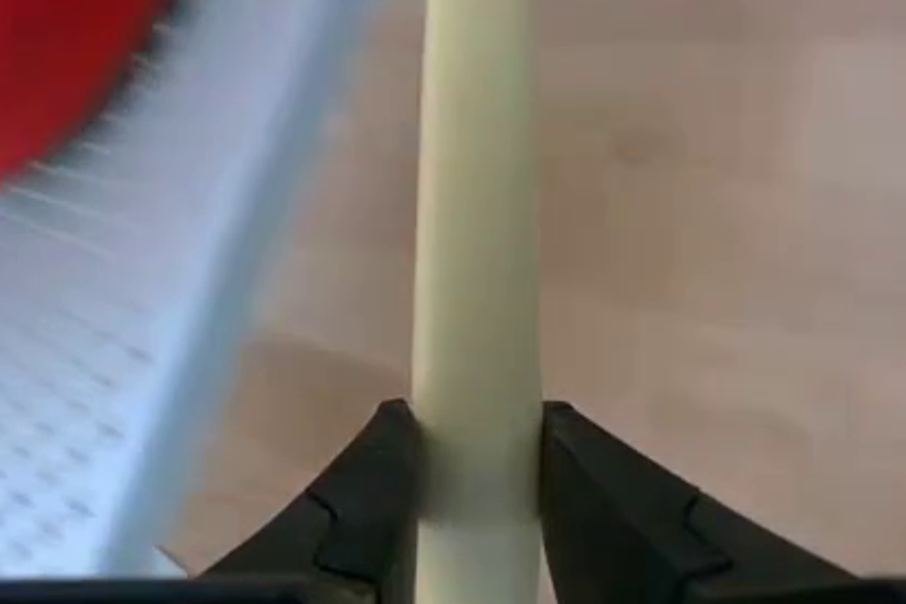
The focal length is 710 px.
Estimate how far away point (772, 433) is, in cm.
19.2
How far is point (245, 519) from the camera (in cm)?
30.2
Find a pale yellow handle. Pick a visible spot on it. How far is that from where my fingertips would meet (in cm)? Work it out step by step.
Where the fingertips would meet: pixel (471, 431), depth ≈ 10.9 cm
Pale yellow handle: pixel (475, 276), depth ≈ 10.0 cm
Ahead = object depth − fingertip depth = 10.0 − 10.9 = -0.9 cm
Right of the fingertips ≈ 0.0 cm
Down from the fingertips ≈ -2.3 cm
Distance = √(ahead² + right² + down²) = √((-0.9)² + 0.0² + (-2.3)²) = 2.5 cm
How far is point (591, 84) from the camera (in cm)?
25.4
